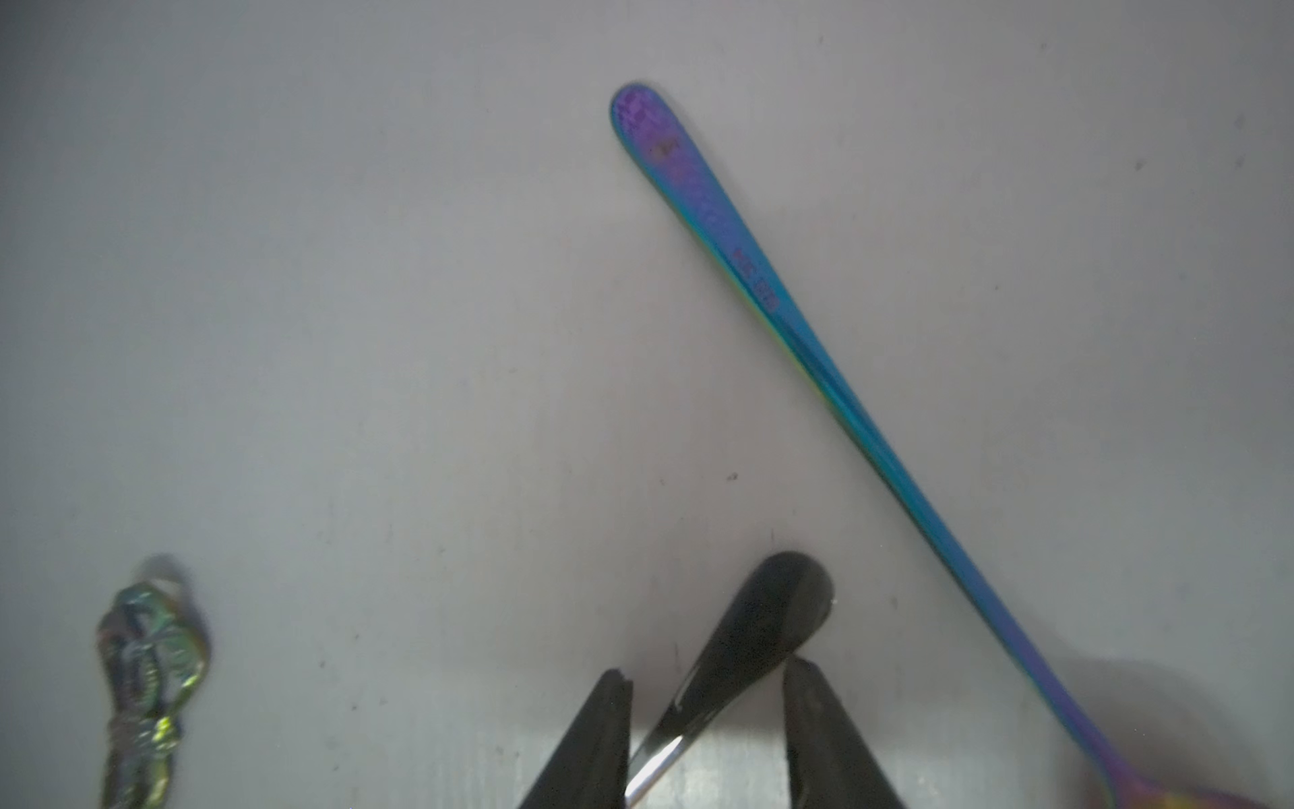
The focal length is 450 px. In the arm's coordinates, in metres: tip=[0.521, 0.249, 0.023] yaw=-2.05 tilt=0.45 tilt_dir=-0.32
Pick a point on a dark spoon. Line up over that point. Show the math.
Dark spoon: at (763, 615)
Where the gripper would land: (683, 662)
Offset right in the image ~ 0.017 m
Offset up in the image ~ 0.012 m
Image right, in the arm's axes = (cos(yaw), sin(yaw)) = (cos(-2.05), sin(-2.05)) = (-0.461, -0.887)
Image up, in the arm's axes = (-sin(yaw), cos(yaw)) = (0.887, -0.461)
Move = offset right * image right + offset up * image up = 0.017 * (-0.461, -0.887) + 0.012 * (0.887, -0.461) = (0.003, -0.021) m
New position = tip + move = (0.521, 0.249) + (0.003, -0.021) = (0.524, 0.228) m
Distance to move = sqrt(0.003**2 + (-0.021)**2) = 0.021 m
Lined up before moving (within 0.02 m)? 0.021 >= 0.02, so no
